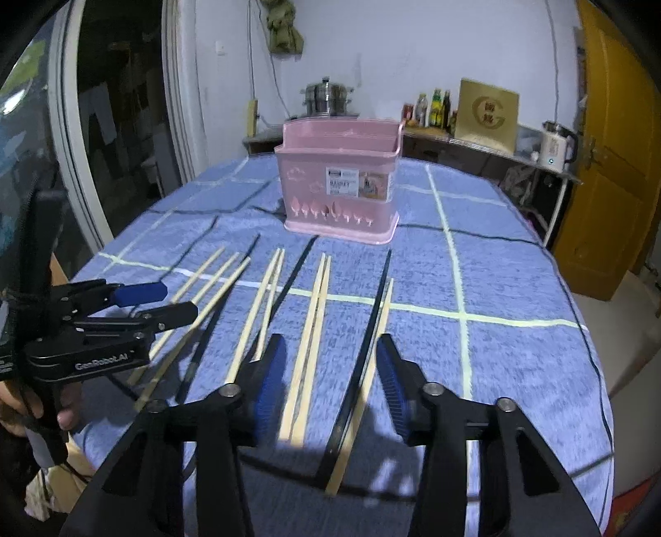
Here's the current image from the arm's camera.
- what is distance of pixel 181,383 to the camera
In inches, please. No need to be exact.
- 7 inches.
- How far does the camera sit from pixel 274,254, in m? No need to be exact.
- 0.29 metres.
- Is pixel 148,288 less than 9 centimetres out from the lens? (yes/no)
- No.
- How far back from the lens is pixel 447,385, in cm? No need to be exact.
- 16 centimetres.
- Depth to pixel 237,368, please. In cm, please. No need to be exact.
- 18 centimetres.
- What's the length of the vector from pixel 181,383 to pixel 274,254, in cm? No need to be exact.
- 18 centimetres.
